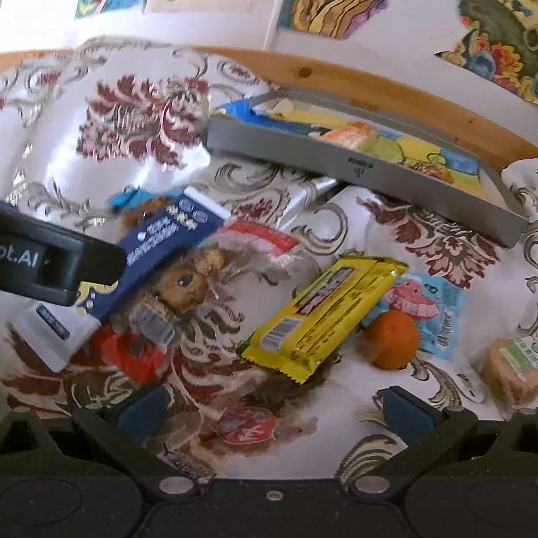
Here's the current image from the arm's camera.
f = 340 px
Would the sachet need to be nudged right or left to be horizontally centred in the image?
Right
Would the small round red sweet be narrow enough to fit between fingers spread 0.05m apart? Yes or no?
Yes
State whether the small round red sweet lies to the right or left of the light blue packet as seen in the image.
Left
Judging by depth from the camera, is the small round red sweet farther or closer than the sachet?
Closer
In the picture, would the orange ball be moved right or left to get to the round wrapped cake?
Right
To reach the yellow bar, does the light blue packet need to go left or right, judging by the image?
Left
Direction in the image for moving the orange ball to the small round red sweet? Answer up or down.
Down
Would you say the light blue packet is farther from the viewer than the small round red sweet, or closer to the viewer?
Farther
